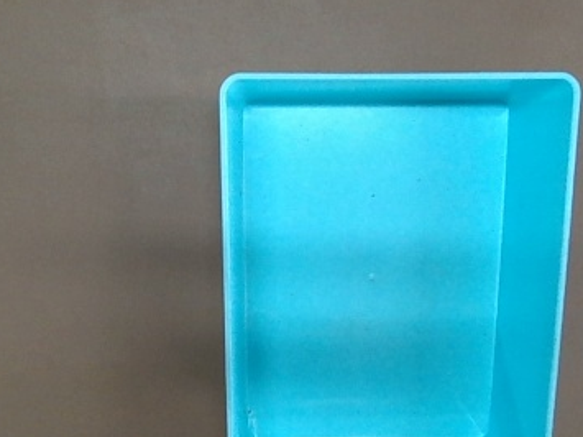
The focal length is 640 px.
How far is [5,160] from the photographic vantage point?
1.734 feet

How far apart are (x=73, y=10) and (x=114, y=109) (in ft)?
0.272

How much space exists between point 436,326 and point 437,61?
22.3cm

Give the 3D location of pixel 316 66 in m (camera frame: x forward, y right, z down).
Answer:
(0.530, 0.020, -0.123)

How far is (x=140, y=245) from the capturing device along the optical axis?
540mm

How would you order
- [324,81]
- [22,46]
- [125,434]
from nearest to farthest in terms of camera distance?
[324,81]
[22,46]
[125,434]

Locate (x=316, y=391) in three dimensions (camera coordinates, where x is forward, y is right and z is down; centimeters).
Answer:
(55.8, 2.2, 15.5)

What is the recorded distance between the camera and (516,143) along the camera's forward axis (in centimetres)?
52.8

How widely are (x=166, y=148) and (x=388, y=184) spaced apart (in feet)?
0.616

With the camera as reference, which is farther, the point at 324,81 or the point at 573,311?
the point at 573,311

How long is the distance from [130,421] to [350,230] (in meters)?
0.260

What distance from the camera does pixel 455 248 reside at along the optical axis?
549 mm

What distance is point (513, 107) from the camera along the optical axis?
0.531 m

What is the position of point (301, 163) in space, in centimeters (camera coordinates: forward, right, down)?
(53.8, 0.8, -4.5)

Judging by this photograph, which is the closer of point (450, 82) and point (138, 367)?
point (450, 82)

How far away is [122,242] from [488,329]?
32.7cm

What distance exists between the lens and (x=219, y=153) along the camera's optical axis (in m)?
0.534

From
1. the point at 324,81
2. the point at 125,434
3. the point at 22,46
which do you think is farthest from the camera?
the point at 125,434

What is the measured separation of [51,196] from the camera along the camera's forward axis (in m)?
0.533

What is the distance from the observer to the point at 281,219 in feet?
1.778

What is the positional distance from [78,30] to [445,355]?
16.28 inches

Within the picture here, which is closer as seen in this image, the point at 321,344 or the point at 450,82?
the point at 450,82

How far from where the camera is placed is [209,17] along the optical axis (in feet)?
1.716
